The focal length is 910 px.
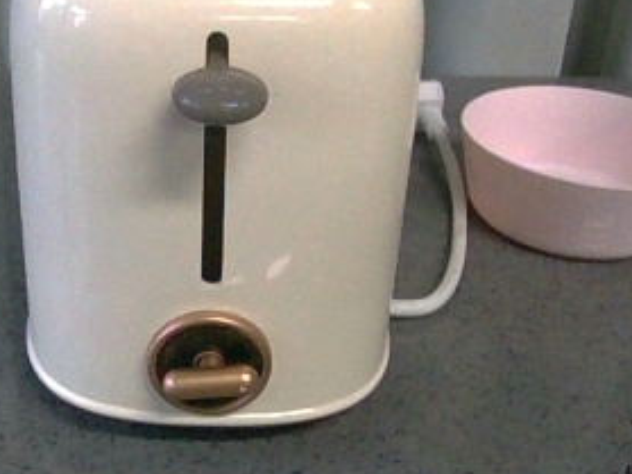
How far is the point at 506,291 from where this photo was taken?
41.4cm

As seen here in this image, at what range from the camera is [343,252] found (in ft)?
0.912

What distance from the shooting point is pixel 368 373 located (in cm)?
31.3

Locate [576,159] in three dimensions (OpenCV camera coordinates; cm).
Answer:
(13.7, -4.1, 51.0)

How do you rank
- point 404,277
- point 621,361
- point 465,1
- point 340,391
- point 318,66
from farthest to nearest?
point 465,1, point 404,277, point 621,361, point 340,391, point 318,66

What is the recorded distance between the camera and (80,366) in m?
0.289

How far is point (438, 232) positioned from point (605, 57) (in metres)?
0.309

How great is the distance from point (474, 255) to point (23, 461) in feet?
0.761

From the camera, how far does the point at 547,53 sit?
65.7 centimetres

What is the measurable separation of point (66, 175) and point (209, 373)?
0.241 ft

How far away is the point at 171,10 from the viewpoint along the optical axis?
23.5cm

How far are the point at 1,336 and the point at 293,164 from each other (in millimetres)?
163

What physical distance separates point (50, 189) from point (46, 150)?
0.47 inches

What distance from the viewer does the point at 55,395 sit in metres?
0.324

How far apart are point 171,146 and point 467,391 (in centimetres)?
16.4

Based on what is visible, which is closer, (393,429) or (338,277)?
(338,277)

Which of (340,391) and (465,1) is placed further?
(465,1)

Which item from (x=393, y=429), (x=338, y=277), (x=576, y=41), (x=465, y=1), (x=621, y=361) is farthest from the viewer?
(x=576, y=41)

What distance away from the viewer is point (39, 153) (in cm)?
25.7

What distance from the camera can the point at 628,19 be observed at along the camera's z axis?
665mm

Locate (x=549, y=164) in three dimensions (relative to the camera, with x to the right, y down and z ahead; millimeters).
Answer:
(123, -39, 512)

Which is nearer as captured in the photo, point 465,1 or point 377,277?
point 377,277

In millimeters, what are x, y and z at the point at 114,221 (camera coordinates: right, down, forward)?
(-59, -5, 259)
